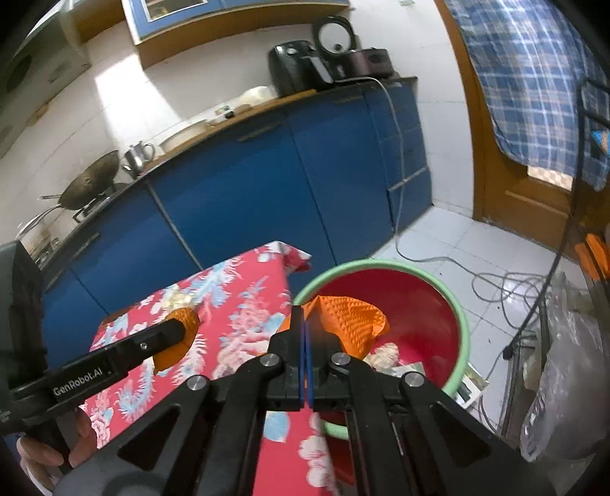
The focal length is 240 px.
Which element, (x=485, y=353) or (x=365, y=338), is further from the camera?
(x=485, y=353)

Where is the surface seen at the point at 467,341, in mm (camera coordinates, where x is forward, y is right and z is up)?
(194, 176, -94)

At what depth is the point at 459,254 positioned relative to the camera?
0.928 m

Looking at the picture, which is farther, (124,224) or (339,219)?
(339,219)

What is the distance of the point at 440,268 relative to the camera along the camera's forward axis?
917 mm

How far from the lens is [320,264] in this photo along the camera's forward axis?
97.1 centimetres

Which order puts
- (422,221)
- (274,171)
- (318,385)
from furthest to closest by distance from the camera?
(422,221)
(274,171)
(318,385)

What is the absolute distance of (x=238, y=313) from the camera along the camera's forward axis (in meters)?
0.326

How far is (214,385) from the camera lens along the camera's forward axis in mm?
68

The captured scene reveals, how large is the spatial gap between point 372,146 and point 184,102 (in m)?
0.911

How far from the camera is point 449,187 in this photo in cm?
109.6

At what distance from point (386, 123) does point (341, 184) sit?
373 mm

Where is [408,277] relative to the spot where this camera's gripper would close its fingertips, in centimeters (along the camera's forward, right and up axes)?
(18.2, 15.0, 0.1)

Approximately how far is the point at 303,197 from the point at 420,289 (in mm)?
589

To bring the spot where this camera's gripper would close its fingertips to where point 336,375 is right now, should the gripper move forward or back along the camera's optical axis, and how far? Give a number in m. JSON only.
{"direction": "back", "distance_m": 0.055}

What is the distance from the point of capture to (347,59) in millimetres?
772

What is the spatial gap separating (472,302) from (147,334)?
0.978m

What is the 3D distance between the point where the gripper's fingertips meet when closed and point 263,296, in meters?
0.217

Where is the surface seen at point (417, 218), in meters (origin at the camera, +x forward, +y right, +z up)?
(1.224, 0.653, 0.197)

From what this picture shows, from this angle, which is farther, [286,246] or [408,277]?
[286,246]

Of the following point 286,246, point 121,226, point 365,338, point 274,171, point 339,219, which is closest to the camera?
point 365,338

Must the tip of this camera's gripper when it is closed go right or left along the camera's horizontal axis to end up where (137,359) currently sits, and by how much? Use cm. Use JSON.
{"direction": "left", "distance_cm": 10.4}

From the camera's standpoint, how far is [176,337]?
148 mm

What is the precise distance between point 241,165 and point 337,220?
0.447 meters

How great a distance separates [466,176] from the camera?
96.6 centimetres

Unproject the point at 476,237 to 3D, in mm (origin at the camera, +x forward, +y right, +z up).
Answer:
(958, 882, 82)

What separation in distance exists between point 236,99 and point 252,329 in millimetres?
1141
